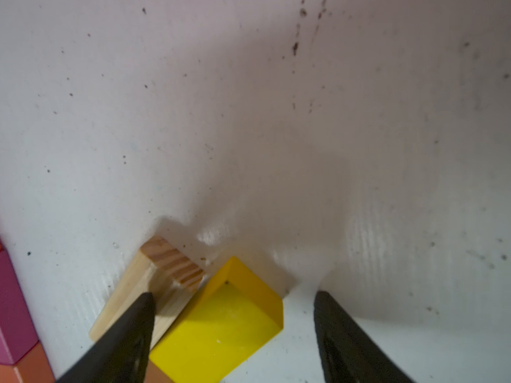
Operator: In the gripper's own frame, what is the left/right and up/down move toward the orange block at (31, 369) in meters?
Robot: left: 0.122 m; down: 0.070 m
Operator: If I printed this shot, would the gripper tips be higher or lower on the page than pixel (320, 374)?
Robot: higher
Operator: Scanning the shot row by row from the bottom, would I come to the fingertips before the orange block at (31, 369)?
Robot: no
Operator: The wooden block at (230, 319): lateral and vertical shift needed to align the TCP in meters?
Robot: left: 0.001 m; down: 0.003 m
